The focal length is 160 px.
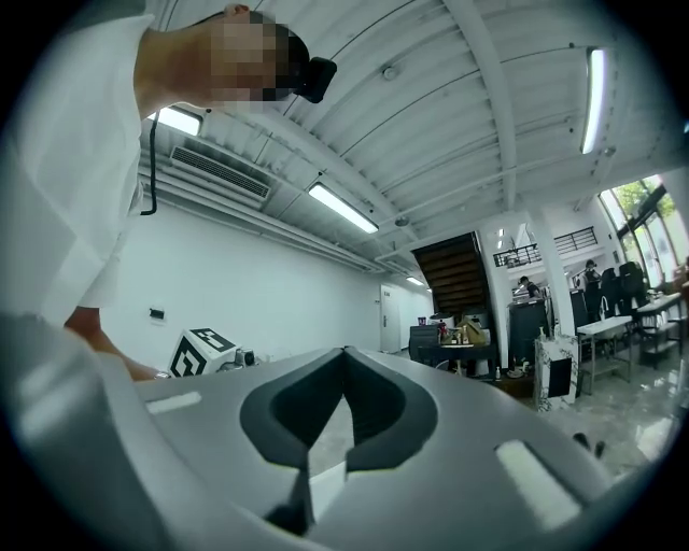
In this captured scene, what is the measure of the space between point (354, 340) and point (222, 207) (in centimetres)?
350.6

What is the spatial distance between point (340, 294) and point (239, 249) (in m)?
2.15

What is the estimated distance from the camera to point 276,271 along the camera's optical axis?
2580 millimetres

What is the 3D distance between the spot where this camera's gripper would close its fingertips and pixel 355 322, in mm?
3709

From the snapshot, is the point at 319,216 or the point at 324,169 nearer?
the point at 324,169

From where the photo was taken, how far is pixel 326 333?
3.03 metres

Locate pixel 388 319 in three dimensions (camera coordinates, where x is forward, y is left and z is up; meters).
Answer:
(4.267, -1.166, -1.286)

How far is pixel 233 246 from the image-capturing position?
7.053 feet

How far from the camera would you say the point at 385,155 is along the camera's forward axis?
1551 millimetres

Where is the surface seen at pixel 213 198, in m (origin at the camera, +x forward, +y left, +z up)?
(1.604, 1.649, 0.922)

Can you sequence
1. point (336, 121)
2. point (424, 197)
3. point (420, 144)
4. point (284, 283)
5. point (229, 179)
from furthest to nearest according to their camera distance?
point (284, 283) → point (424, 197) → point (229, 179) → point (420, 144) → point (336, 121)

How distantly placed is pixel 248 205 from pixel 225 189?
36.4cm

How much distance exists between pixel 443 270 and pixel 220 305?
14.274ft

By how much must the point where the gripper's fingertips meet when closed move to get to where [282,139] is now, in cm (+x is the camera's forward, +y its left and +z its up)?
(123.5, 64.1, 142.5)

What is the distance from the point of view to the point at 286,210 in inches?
98.75

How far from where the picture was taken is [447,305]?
391.7 cm

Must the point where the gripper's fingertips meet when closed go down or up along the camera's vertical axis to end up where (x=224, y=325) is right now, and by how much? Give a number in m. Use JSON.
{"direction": "down", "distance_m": 0.681}

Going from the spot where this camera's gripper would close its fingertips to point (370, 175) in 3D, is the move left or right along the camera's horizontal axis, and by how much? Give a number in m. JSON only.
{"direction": "right", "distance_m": 0.326}

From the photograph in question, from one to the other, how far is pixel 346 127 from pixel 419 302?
5.48 meters

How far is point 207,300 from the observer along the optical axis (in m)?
1.78

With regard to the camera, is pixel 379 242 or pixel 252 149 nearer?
pixel 252 149

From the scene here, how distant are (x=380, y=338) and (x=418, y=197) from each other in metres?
3.50

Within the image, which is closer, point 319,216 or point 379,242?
point 319,216

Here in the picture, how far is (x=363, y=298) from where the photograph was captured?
3.98 meters

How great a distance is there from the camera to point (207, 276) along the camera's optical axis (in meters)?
1.83

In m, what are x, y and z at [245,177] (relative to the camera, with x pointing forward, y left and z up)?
(1.613, 1.195, 1.145)

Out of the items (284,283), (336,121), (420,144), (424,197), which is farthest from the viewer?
(284,283)
